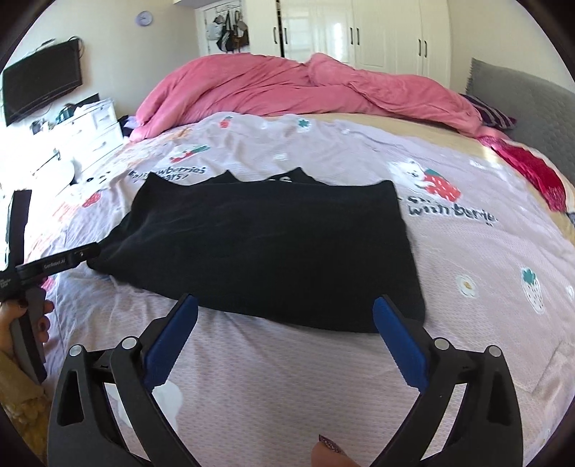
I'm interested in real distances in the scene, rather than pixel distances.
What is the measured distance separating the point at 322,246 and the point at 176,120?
999 millimetres

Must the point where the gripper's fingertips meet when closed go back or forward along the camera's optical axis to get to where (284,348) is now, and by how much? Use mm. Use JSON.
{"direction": "forward", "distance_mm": 36}

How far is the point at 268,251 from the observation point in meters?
0.239

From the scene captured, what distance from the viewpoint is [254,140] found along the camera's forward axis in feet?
1.716

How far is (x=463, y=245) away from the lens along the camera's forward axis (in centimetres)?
23.0

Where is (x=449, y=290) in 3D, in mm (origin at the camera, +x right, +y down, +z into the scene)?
(178, 59, 186)

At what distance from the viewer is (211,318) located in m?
0.191

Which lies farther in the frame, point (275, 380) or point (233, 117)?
point (233, 117)

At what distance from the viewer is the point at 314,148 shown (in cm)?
47.8

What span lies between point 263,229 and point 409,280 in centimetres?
17.5

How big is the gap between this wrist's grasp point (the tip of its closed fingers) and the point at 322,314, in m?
0.066

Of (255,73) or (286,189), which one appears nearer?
(286,189)

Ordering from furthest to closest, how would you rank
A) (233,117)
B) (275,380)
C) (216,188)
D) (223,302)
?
1. (233,117)
2. (216,188)
3. (223,302)
4. (275,380)

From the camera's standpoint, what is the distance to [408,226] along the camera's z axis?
267 millimetres

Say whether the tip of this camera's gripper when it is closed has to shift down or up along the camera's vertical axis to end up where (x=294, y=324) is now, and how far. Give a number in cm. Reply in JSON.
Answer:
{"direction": "down", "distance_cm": 4.1}

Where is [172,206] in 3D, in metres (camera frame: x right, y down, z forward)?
(-0.181, -0.049, 0.319)

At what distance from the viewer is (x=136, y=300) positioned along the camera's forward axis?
203 millimetres

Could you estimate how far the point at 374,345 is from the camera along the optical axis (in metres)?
0.158

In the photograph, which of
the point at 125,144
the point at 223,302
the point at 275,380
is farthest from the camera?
the point at 125,144

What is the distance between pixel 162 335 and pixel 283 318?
12.1cm

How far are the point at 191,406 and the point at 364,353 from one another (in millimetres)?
149

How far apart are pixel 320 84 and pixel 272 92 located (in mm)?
282

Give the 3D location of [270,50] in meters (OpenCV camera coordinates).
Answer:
(-0.165, -2.055, 1.796)

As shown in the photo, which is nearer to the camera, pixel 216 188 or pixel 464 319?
pixel 464 319

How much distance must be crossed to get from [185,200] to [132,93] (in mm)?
2267

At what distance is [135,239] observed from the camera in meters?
0.244

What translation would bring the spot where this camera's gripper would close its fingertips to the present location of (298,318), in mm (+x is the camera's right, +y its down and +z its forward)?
(10, 33, 49)
